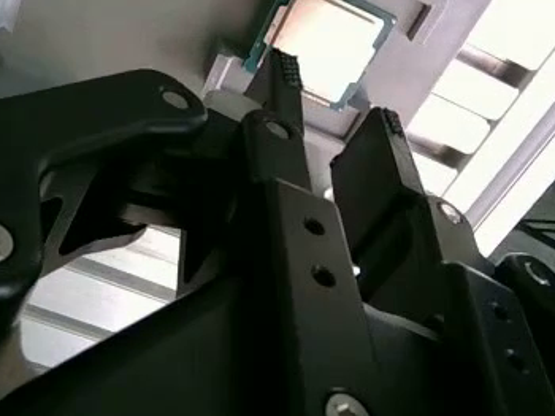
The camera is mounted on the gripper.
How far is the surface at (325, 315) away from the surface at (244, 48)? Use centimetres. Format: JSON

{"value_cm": 15.1}

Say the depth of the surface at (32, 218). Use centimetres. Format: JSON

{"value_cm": 7.6}

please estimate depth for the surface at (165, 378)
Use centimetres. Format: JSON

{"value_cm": 6.9}

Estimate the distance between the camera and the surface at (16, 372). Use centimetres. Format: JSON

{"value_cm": 7.1}

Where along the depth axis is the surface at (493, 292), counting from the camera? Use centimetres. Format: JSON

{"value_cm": 9.7}

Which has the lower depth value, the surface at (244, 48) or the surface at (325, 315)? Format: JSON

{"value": "surface at (325, 315)"}

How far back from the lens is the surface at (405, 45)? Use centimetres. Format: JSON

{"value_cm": 20.9}

